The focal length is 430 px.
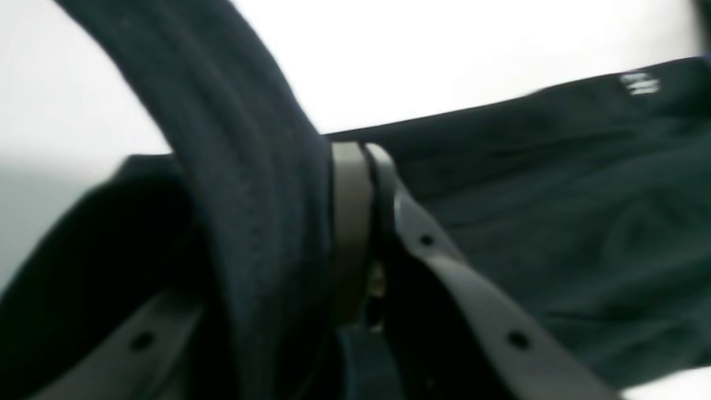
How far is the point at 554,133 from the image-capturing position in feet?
0.722

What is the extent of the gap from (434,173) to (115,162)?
0.145 meters

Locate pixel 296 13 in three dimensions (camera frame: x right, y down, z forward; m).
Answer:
(-0.030, -0.095, 0.216)

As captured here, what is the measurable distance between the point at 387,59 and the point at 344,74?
2.5 centimetres

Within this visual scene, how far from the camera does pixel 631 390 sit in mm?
212

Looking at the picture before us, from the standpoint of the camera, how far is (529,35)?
246 mm

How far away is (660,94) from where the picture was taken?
24.3 cm

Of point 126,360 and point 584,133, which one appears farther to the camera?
point 584,133

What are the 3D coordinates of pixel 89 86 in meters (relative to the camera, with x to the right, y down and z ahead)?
(-0.121, -0.052, 0.190)

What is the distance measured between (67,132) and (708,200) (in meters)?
0.320

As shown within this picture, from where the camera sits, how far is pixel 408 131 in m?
0.210

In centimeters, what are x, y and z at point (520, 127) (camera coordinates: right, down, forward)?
(8.1, -3.6, 21.7)

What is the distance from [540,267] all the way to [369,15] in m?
0.152

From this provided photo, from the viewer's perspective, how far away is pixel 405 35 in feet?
0.747

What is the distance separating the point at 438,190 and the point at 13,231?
0.609 ft

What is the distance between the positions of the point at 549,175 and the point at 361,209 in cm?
14.9

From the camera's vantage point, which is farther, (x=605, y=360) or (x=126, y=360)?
(x=605, y=360)

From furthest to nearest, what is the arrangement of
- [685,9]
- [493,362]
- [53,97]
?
[685,9], [53,97], [493,362]

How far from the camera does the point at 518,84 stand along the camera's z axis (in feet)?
0.764

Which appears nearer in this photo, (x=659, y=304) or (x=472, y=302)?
(x=472, y=302)

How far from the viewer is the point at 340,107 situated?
211mm

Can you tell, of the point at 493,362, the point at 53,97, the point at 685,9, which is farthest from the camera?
the point at 685,9

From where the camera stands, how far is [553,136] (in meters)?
0.219
